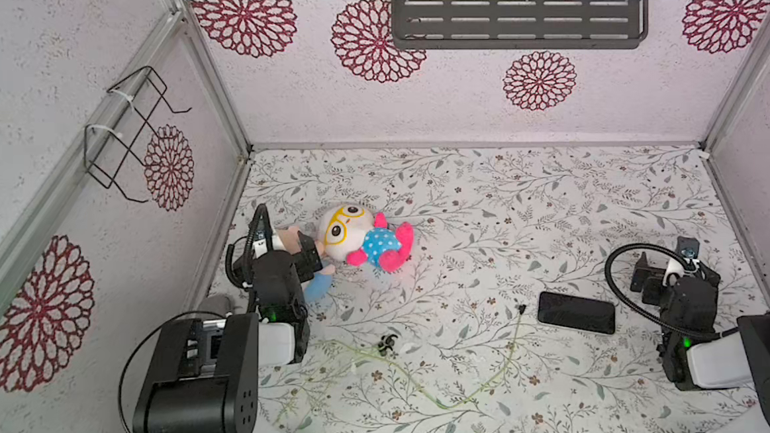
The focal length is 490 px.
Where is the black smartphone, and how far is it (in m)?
(550, 304), 0.966 m
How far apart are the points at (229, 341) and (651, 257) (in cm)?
83.9
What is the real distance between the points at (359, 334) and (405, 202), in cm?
32.2
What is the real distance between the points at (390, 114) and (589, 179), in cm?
50.5
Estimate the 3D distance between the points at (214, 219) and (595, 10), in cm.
95.3
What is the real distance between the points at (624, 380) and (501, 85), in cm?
67.5
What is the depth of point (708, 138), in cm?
125.7
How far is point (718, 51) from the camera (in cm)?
108.2
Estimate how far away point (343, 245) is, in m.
0.98
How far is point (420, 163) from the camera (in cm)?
120.4
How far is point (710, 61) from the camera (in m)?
1.10
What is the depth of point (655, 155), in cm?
122.7
